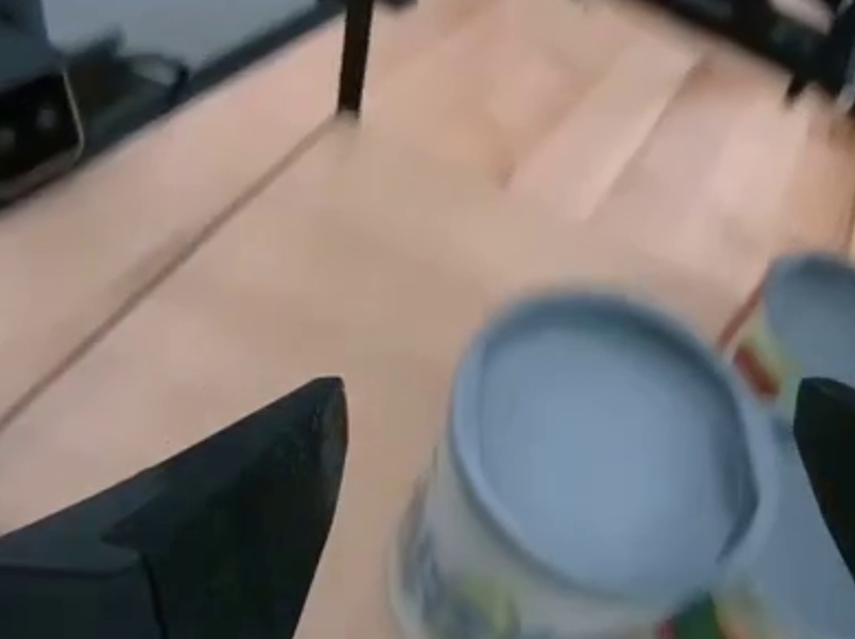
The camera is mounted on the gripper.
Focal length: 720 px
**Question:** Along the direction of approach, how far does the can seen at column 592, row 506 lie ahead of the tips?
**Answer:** ~13 mm.

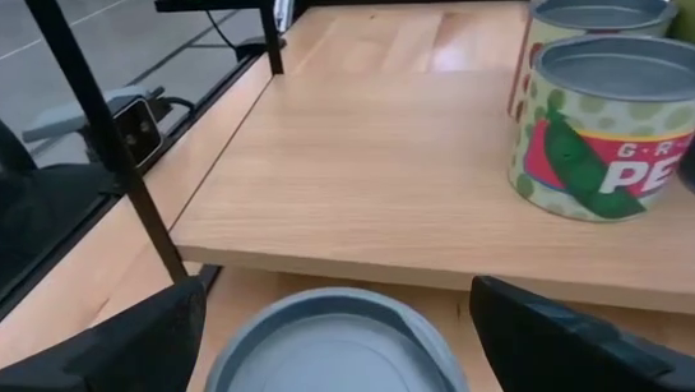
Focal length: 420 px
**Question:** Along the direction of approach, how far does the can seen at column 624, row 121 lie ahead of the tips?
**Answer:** ~60 mm.

